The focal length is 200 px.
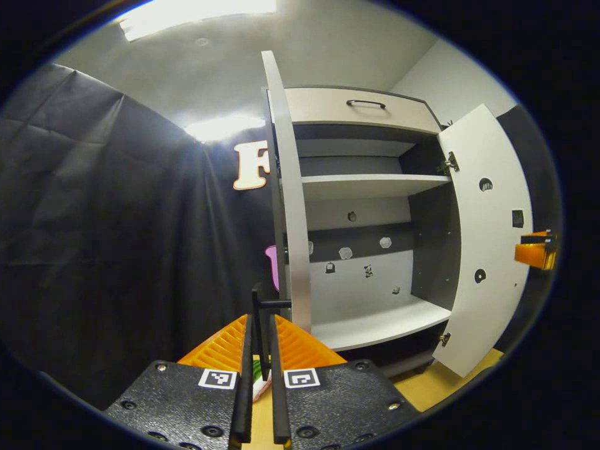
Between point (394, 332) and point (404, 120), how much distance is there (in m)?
0.565

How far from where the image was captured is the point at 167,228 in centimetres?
54.3

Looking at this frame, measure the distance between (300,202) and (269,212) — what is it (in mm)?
540

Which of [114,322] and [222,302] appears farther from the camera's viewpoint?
[222,302]

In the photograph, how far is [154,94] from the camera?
0.775 m

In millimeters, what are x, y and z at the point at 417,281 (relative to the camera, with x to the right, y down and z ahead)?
(403, 204, 561)

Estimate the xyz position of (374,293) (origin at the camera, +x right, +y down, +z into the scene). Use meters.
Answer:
(0.245, 0.241, 0.576)

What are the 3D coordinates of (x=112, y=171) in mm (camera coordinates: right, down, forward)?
(-521, -184, 363)

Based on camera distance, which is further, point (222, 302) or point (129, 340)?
point (222, 302)

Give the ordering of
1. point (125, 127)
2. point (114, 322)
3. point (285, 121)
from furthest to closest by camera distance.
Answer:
point (125, 127) → point (114, 322) → point (285, 121)

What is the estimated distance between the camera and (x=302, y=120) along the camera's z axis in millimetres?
346

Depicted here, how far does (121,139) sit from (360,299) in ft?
3.141

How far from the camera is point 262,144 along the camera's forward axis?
27.48 inches

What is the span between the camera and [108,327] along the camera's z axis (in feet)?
0.849

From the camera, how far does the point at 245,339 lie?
9.3 centimetres

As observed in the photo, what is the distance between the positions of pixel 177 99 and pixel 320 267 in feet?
4.522

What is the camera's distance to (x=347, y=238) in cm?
57.9

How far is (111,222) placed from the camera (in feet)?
1.175

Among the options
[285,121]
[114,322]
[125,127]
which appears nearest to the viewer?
[285,121]

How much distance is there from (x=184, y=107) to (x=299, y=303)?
1.333 meters

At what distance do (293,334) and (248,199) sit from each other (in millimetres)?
626

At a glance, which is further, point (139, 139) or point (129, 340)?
point (139, 139)

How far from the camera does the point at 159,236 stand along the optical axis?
518mm
